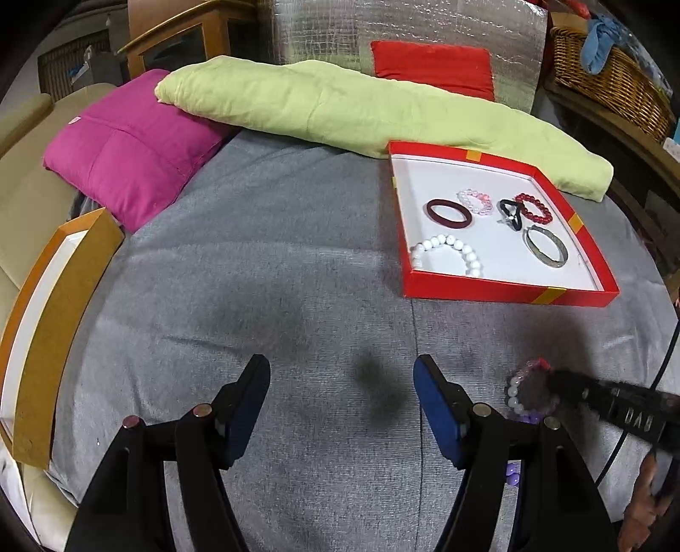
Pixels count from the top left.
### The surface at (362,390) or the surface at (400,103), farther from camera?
Between the surface at (362,390) and the surface at (400,103), the one lying at greater depth is the surface at (400,103).

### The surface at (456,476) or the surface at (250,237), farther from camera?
Between the surface at (456,476) and the surface at (250,237), the one lying at greater depth is the surface at (250,237).

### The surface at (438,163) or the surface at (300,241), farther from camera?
Between the surface at (438,163) and the surface at (300,241), the one lying at greater depth is the surface at (438,163).

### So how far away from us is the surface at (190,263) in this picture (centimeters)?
From the viewpoint of this photo, the surface at (190,263) is 24 centimetres away.

